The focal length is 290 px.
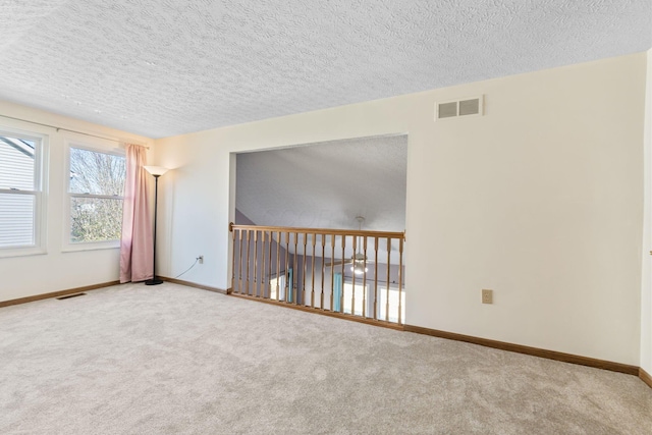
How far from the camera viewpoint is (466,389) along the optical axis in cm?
173

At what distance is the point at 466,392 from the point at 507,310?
2.90 feet

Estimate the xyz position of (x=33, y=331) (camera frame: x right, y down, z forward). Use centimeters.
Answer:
(-246, 96, 244)

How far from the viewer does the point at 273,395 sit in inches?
64.6

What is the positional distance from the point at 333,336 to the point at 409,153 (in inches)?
68.6

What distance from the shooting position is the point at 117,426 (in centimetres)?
139

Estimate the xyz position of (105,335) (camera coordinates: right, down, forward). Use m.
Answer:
(-1.81, 0.97, 2.39)

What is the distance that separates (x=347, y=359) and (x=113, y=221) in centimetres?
378

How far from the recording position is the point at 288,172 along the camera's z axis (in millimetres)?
4695

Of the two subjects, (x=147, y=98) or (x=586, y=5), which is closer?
(x=586, y=5)

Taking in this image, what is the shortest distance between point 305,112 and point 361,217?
2440 millimetres

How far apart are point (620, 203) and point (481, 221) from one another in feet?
2.77

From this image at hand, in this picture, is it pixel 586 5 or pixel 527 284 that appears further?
pixel 527 284

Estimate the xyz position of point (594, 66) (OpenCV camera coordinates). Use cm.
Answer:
(187, -105, 203)

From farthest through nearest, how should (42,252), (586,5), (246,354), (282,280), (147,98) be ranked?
(282,280) → (42,252) → (147,98) → (246,354) → (586,5)

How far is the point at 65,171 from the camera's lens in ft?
11.5

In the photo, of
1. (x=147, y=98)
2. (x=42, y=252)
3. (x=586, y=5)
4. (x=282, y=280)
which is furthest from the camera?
(x=282, y=280)

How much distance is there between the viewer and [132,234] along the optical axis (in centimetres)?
404

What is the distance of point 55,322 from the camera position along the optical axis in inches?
104

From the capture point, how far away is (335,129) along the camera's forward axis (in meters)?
3.00

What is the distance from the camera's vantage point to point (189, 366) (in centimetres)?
195

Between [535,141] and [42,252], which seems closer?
[535,141]

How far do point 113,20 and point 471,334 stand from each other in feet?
10.7
